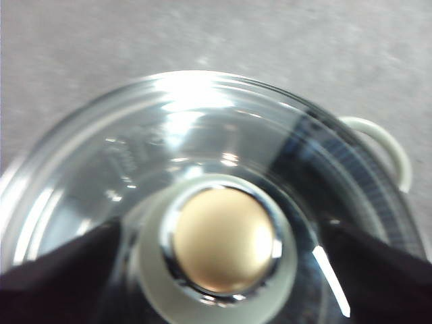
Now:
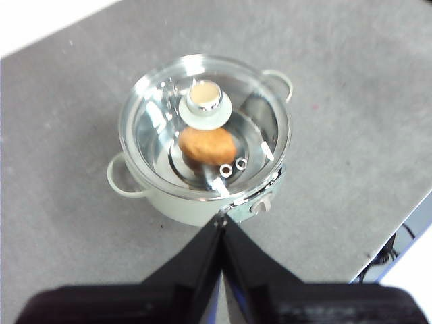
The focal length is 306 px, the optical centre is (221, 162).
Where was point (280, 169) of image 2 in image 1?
out of view
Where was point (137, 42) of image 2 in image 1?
[106, 20]
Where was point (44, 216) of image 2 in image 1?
out of view
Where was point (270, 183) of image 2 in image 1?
out of view
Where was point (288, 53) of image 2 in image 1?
[355, 71]
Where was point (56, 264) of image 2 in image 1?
out of view
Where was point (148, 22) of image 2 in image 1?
out of view
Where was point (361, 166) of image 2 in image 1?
out of view
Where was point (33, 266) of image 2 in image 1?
out of view
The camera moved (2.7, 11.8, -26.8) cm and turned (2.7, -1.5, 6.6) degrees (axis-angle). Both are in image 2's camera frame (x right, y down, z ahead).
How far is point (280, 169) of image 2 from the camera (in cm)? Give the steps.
Match in image 1: out of view, so can't triangulate
Estimated depth ≈ 42.1 cm
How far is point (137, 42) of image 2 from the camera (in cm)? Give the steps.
Match in image 1: (106, 20)
Lens distortion: small
With the camera's turn undone = (106, 20) rotated by (-2.7, 1.5, -6.6) degrees = (103, 52)
Parallax in x = 103 − 137 = -34 px
Pixels from centre = 103 − 221 = -118 px
Depth = (focal length × move right − pixels from centre × move ahead) / parallax = (306 × 2.7 − (-118) × (-26.8)) / (-34) = (826.2 − 3162.4) / (-34) = -2336.2 / (-34) = 68.7 cm
